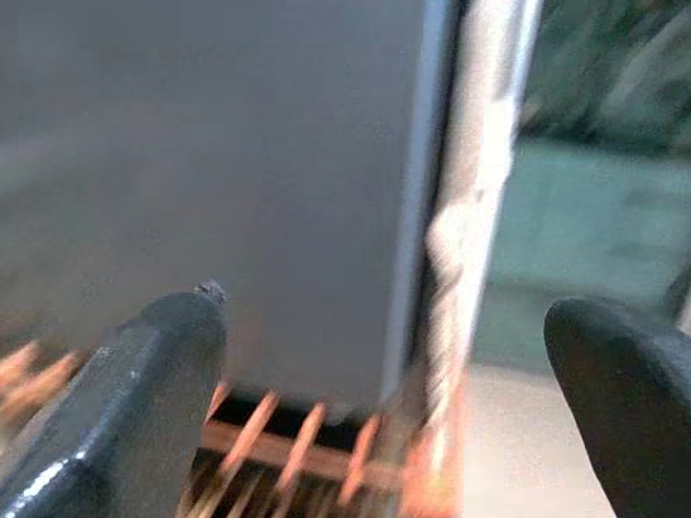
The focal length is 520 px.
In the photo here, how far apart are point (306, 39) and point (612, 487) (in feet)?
0.868

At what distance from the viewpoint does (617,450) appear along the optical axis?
0.077 m

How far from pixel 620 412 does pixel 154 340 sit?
0.225ft

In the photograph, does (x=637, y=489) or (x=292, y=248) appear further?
(x=292, y=248)

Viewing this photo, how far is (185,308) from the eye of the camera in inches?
3.33

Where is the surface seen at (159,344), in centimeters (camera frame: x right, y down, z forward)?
(-2.6, 1.2, 7.2)

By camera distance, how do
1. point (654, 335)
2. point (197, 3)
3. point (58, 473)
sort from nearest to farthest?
1. point (58, 473)
2. point (654, 335)
3. point (197, 3)

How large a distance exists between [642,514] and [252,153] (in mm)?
278

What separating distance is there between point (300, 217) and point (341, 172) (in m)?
0.039

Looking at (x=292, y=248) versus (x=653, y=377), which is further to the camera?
(x=292, y=248)

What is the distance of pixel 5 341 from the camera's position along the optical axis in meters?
0.425

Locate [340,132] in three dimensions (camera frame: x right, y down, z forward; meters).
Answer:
(-0.003, -0.072, 0.299)

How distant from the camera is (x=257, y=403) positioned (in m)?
0.385

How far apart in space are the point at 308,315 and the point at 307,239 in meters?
0.052

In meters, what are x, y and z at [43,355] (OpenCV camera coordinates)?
(-0.245, 0.079, 0.421)

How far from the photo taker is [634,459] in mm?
73

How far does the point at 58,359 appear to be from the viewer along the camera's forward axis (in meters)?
0.417

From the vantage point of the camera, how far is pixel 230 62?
29.7 cm

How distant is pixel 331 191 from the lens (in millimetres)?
311

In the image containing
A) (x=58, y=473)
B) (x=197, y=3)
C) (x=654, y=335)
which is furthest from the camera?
(x=197, y=3)

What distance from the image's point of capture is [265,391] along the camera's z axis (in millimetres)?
375

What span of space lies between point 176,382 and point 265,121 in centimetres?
25.3

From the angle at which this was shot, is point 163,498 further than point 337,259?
No
